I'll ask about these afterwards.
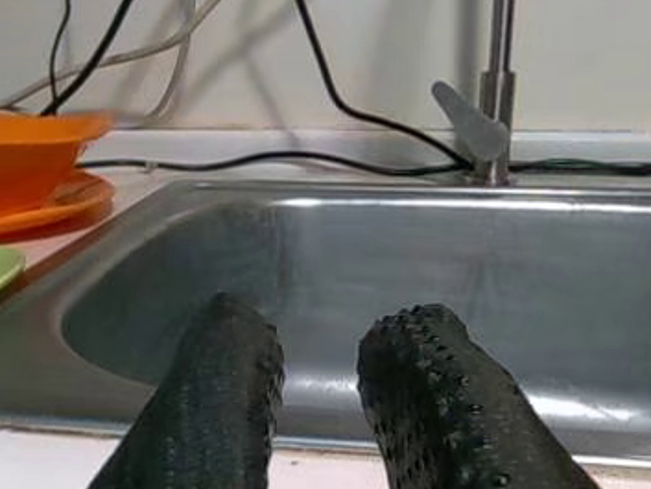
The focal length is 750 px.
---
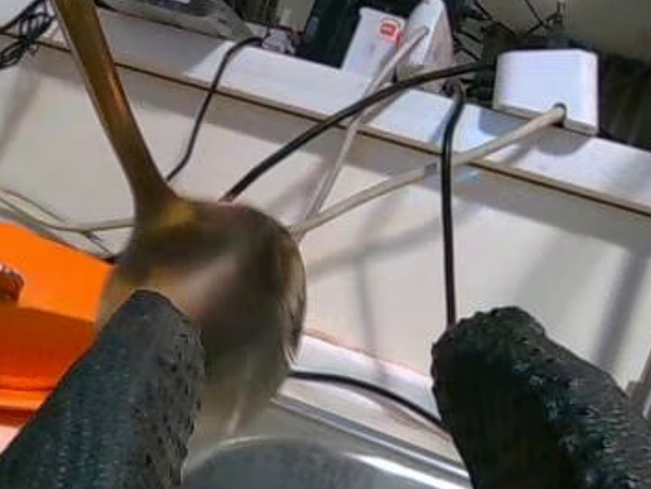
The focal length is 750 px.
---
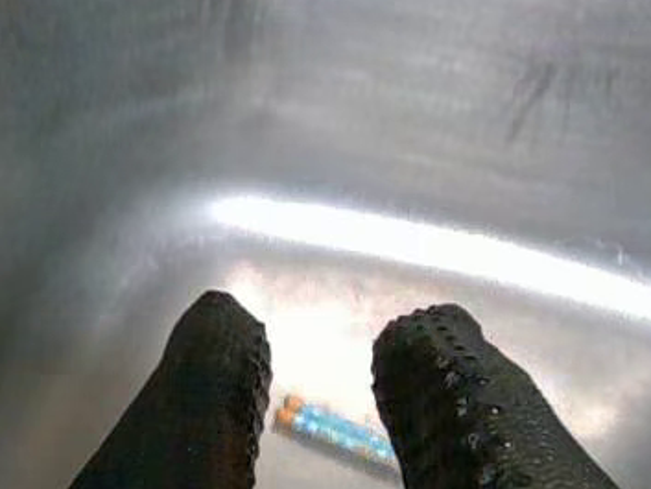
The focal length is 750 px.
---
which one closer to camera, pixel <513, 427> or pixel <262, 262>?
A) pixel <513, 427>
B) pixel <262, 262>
A) pixel <513, 427>
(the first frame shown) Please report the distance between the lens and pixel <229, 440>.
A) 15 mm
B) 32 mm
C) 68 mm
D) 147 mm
C) 68 mm
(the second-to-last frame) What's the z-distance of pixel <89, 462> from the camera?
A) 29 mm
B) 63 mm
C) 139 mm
B) 63 mm
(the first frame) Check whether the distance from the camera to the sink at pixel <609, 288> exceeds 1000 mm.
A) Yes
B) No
B) No
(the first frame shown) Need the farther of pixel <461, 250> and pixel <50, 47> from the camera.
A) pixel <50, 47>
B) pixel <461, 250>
A) pixel <50, 47>
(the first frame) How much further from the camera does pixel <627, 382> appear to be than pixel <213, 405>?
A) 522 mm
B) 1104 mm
A) 522 mm
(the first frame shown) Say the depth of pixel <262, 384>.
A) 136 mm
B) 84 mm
B) 84 mm
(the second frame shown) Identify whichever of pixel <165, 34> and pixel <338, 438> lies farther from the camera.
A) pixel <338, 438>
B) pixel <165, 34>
B) pixel <165, 34>
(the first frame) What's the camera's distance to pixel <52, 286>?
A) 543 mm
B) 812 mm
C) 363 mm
C) 363 mm
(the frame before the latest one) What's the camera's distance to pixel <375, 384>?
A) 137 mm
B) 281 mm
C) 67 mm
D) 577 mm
D) 577 mm
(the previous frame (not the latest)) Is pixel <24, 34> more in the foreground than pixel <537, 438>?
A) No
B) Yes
A) No
